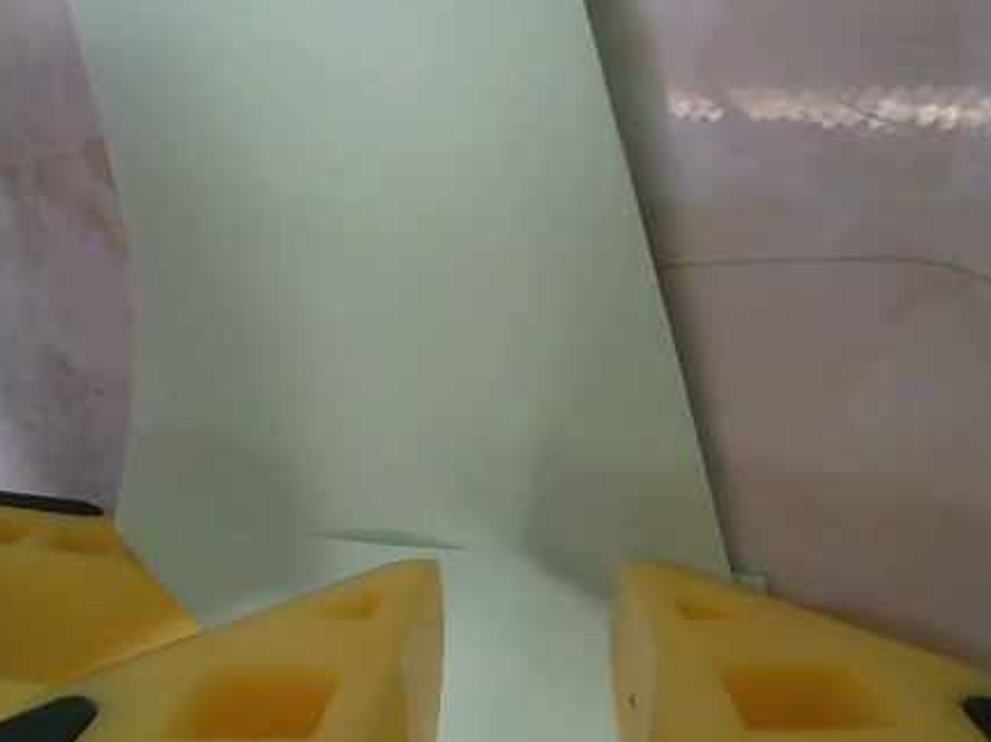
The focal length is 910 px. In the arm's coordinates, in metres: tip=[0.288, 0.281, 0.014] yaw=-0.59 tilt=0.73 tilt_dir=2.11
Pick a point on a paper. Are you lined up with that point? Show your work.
Paper: pixel (369, 208)
Going straight down, the gripper lands at: (570, 579)
Gap right in the picture: about -0.028 m
Gap up in the picture: about 0.039 m
Picture right, in the arm's axes = (cos(yaw), sin(yaw)) = (cos(-0.59), sin(-0.59)) = (0.831, -0.556)
Picture up, in the arm's axes = (-sin(yaw), cos(yaw)) = (0.556, 0.831)
Move = gap right * picture right + gap up * picture up = -0.028 * (0.831, -0.556) + 0.039 * (0.556, 0.831) = (-0.002, 0.048) m
New position = tip + move = (0.288, 0.281) + (-0.002, 0.048) = (0.286, 0.329) m
Length of the move = sqrt((-0.002)^2 + 0.048^2) = 0.048 m
Lined up (within 0.02 m)? 0.048 >= 0.02, so no
